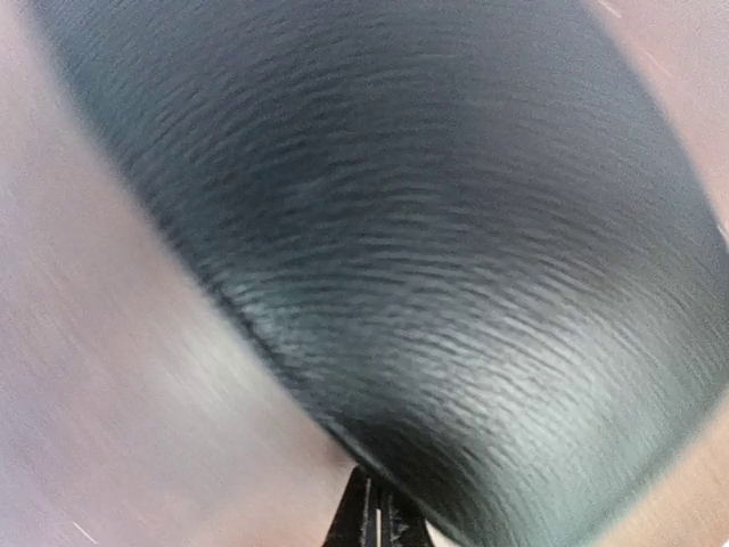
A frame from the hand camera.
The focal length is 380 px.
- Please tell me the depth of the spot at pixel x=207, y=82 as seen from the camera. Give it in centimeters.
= 8.2
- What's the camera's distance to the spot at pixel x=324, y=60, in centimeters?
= 8.1
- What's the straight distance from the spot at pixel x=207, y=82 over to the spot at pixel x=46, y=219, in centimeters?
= 7.1
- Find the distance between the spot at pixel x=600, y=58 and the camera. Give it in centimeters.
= 8.6
